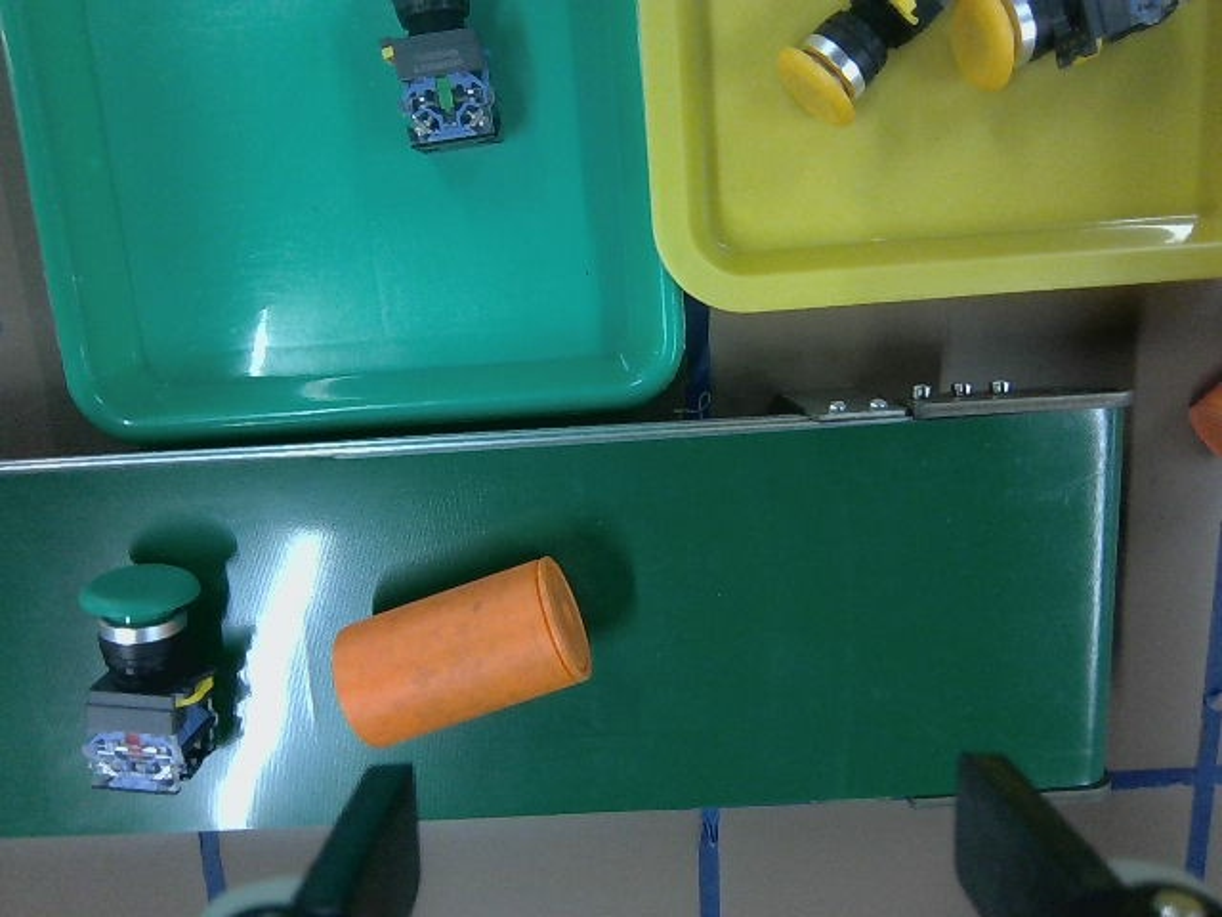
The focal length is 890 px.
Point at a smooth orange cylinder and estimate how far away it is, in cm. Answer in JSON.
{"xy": [499, 640], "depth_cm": 30.3}
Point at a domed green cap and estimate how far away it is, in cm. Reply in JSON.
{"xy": [128, 597], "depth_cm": 31.8}
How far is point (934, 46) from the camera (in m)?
0.351
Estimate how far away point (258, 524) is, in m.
0.329
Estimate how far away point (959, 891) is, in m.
0.436
